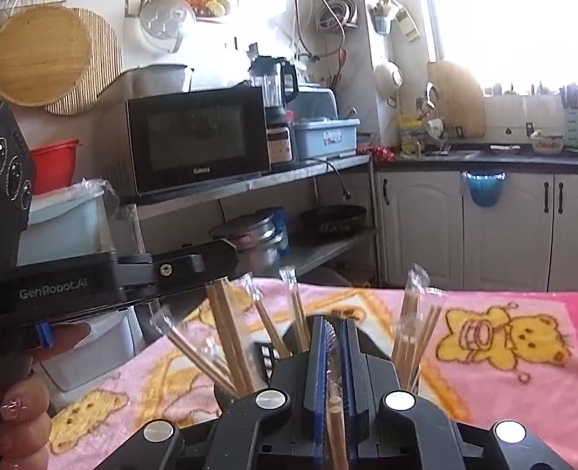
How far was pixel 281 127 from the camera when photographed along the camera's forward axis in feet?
4.081

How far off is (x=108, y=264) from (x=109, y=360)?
0.917 m

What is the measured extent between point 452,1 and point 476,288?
1724 millimetres

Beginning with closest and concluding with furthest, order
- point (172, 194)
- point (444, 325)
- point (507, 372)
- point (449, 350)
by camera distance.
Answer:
point (507, 372) → point (449, 350) → point (444, 325) → point (172, 194)

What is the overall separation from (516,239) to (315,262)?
85.5 cm

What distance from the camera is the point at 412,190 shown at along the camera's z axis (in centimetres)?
157.1

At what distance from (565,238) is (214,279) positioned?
148.8 cm

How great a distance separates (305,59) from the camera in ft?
5.888

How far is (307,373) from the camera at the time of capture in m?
0.094

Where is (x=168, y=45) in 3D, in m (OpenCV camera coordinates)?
(-0.486, -0.725, 1.195)

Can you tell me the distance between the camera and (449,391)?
384 mm

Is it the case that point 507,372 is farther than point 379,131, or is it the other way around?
point 379,131

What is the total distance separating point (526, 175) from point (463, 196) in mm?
297

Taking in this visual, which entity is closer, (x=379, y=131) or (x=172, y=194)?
(x=172, y=194)

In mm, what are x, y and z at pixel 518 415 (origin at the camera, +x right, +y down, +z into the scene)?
(255, 207, 308)

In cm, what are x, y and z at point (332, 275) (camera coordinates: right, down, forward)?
(18.0, 17.0, 149.5)

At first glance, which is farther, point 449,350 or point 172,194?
point 172,194

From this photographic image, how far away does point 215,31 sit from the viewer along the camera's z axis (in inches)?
54.64

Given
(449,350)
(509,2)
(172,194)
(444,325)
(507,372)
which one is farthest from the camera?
(509,2)

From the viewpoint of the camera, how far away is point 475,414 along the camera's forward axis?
333 mm

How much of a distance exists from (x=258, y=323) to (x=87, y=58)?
3.431ft

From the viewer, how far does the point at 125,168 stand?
35.56 inches

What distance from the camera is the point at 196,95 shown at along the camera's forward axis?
0.902 metres
